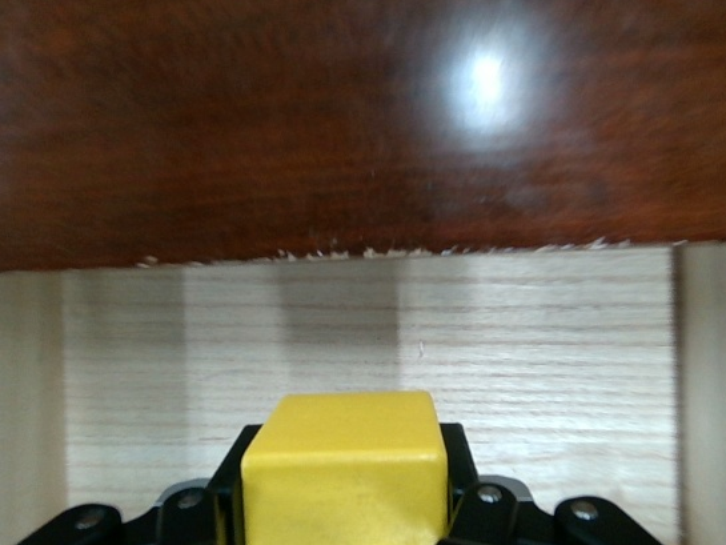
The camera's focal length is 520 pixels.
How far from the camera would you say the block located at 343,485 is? 0.124 m
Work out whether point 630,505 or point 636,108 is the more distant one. point 630,505
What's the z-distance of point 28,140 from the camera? 0.175 m
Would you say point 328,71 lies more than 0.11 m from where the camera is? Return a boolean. true
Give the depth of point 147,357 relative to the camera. 0.261 m
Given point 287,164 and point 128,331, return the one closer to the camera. point 287,164
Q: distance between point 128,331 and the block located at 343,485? 0.180 m
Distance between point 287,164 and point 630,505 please 0.211 m
